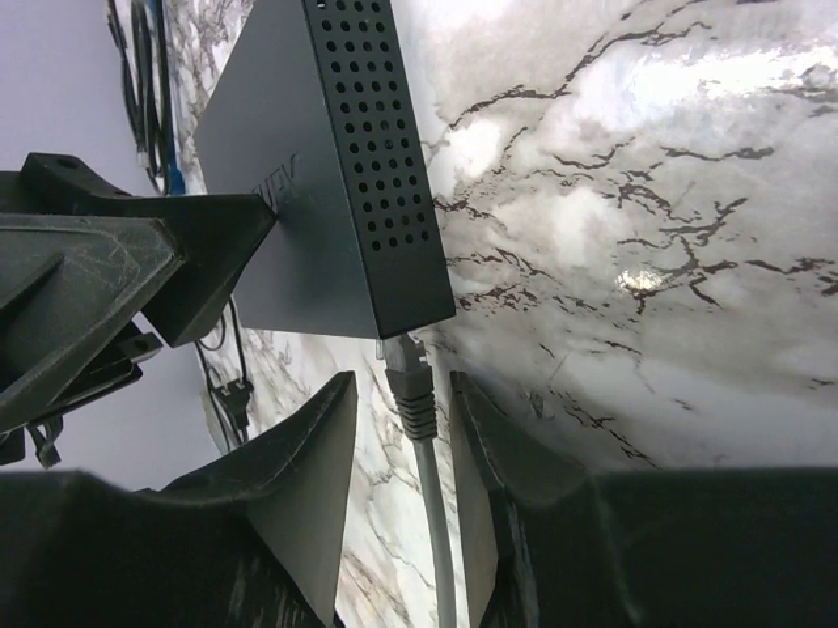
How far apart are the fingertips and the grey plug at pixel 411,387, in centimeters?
0.6 cm.
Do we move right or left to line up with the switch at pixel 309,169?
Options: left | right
left
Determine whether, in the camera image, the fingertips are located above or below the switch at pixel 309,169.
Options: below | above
below
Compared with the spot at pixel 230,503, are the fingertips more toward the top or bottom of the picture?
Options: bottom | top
top
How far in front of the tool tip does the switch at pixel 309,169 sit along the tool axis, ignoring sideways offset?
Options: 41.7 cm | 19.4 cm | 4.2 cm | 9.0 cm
4.2 cm
